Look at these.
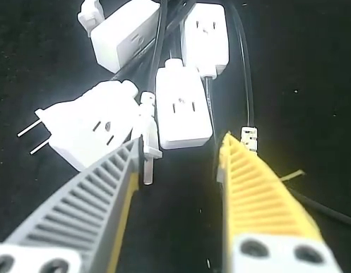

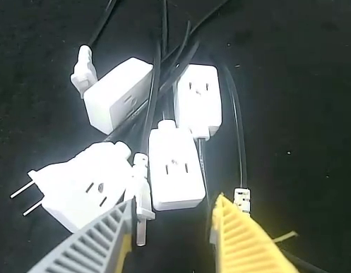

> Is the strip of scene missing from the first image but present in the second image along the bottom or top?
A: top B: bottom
A
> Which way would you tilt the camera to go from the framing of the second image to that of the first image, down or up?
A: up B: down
B
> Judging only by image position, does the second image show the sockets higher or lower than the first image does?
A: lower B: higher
A
